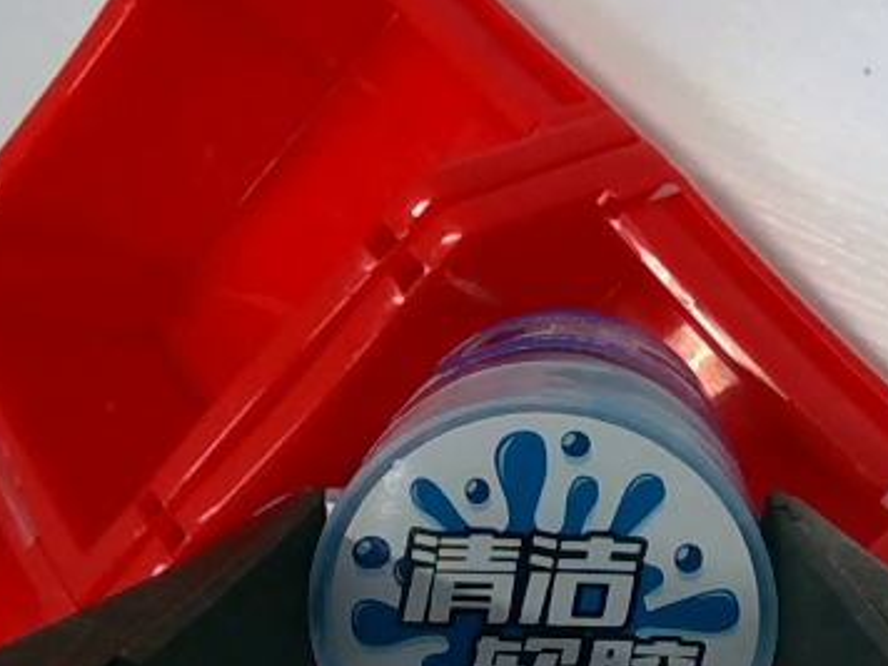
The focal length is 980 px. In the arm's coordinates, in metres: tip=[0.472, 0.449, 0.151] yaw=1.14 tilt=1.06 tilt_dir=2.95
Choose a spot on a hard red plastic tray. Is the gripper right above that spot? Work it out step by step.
Hard red plastic tray: pixel (303, 165)
Going straight down, the gripper lands at: (544, 515)
Gap right in the picture ≈ -0.143 m
Gap up in the picture ≈ 0.116 m
Picture right, in the arm's axes = (cos(yaw), sin(yaw)) = (cos(1.14), sin(1.14)) = (0.418, 0.909)
Picture up, in the arm's axes = (-sin(yaw), cos(yaw)) = (-0.909, 0.418)
Move = gap right × picture right + gap up × picture up = -0.143 × (0.418, 0.909) + 0.116 × (-0.909, 0.418) = (-0.165, -0.081) m
Target = tip + move = (0.472, 0.449) + (-0.165, -0.081) = (0.307, 0.368) m
Length of the move = √((-0.165)² + (-0.081)²) = 0.184 m
Lined up (within 0.02 m)? 0.184 ≥ 0.02, so no
